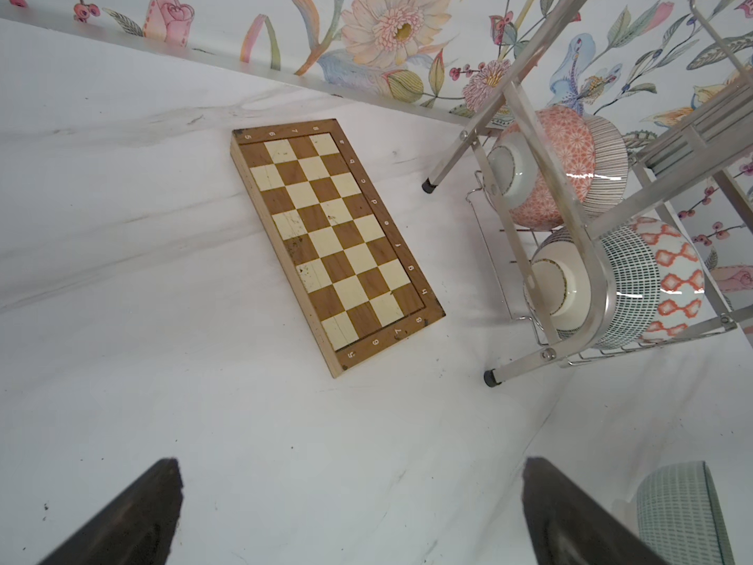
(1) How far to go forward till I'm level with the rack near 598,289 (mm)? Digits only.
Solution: 164
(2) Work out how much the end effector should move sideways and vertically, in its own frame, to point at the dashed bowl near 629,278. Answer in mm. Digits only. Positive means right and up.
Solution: (222, -38)
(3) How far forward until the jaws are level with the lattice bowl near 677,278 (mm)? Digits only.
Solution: 204
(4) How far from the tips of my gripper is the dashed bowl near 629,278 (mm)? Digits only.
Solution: 292
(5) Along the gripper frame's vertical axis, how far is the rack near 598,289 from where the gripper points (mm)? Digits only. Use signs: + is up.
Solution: -34
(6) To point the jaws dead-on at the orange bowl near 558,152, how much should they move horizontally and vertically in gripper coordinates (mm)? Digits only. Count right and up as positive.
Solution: (190, 40)
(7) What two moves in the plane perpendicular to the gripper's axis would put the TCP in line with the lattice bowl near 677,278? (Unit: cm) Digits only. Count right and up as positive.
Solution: (27.9, -4.7)
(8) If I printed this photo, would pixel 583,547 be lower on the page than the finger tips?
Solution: Yes
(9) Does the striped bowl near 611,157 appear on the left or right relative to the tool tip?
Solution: right
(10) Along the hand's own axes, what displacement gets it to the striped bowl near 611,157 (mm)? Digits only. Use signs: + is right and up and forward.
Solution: (256, 32, 292)
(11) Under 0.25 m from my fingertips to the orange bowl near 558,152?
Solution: No
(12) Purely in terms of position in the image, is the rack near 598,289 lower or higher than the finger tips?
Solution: Higher
